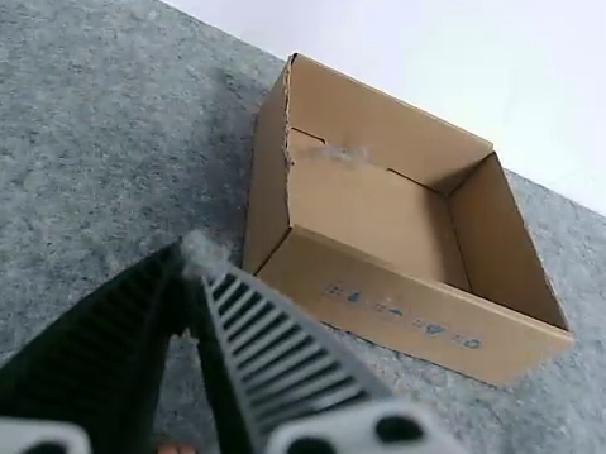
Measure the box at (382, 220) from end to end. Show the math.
True size: about 16.9 cm
Opposite edges: (254, 161), (557, 301)
Size in the image = sqrt((557 - 254)^2 + (301 - 161)^2) = 334 px
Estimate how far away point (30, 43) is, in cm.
33.5
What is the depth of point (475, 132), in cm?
46.5
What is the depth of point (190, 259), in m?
0.115
